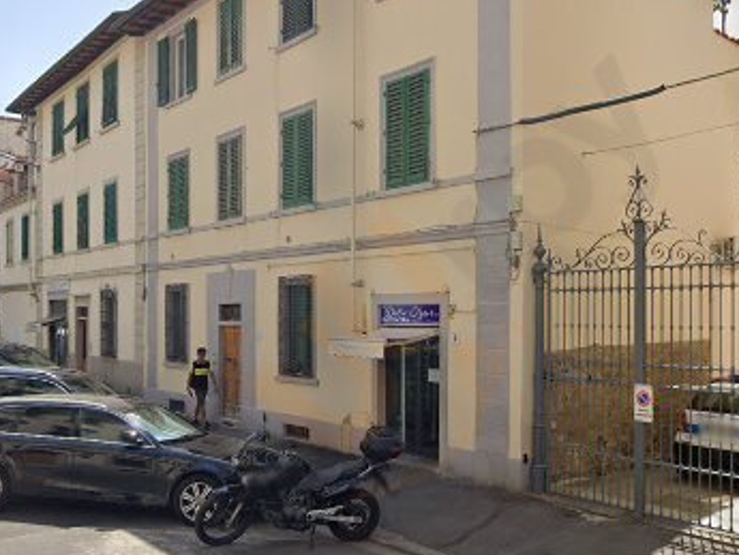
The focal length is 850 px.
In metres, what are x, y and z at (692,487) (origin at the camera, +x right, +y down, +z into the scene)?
(4.29, 2.79, 10.98)

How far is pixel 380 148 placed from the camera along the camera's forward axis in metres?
13.6

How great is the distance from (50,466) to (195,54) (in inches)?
471

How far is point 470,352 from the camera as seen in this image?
11630 mm

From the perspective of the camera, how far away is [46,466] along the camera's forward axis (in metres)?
10.0

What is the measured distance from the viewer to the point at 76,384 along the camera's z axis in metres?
15.9

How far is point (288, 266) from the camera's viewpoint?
15750mm

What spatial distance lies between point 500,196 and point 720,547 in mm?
5198

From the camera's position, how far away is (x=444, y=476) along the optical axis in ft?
38.7

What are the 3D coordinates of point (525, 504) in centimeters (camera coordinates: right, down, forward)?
(191, 277, 1014)

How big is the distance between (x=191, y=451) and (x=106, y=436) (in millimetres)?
1048

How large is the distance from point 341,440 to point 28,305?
20887 millimetres

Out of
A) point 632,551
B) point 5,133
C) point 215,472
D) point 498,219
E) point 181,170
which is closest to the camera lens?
point 632,551

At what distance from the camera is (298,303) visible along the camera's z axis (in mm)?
15463

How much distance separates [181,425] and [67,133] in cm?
1851

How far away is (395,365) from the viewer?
44.5 feet

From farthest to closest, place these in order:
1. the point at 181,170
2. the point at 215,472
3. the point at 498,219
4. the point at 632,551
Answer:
the point at 181,170, the point at 498,219, the point at 215,472, the point at 632,551

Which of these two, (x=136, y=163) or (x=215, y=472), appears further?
(x=136, y=163)

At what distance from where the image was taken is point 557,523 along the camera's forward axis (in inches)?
365

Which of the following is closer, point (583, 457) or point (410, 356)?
point (583, 457)

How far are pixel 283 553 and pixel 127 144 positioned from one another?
53.6 ft

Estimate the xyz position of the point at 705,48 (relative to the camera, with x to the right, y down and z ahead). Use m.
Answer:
(6.01, -4.07, 15.10)
